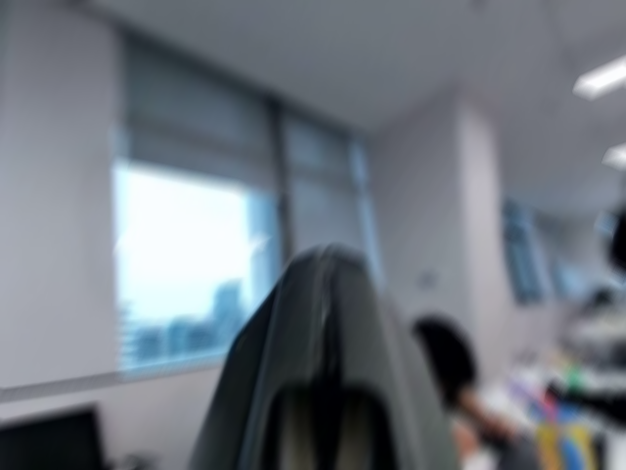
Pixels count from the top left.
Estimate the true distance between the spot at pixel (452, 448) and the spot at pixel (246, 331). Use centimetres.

Measured in 3D, the distance from the spot at pixel (452, 448) to the spot at pixel (246, 331) is 4.3 centimeters.

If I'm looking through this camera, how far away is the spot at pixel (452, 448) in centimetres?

The distance from the camera to the spot at pixel (452, 448) is 5.0 centimeters.

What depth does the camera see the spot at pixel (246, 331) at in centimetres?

From the viewpoint of this photo, the spot at pixel (246, 331) is 6.4 centimeters away.

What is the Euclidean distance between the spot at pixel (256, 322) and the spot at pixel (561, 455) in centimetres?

The 3D distance between the spot at pixel (256, 322) and the spot at pixel (561, 455) comes to 78.5 centimeters.

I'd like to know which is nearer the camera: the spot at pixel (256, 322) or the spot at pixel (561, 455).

Looking at the spot at pixel (256, 322) and the spot at pixel (561, 455), what sits nearer the lens is the spot at pixel (256, 322).

